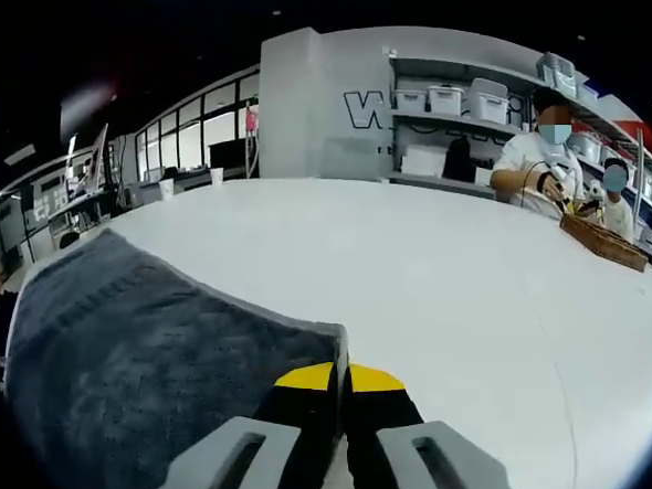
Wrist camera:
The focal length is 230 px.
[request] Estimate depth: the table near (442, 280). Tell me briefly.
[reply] The table near (442, 280) sits about 8.8 inches away.
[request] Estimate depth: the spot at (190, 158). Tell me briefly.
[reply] The spot at (190, 158) sits about 164.3 inches away.
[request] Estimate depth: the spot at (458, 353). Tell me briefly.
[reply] The spot at (458, 353) sits about 5.2 inches away.
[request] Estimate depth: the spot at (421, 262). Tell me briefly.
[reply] The spot at (421, 262) sits about 10.4 inches away.
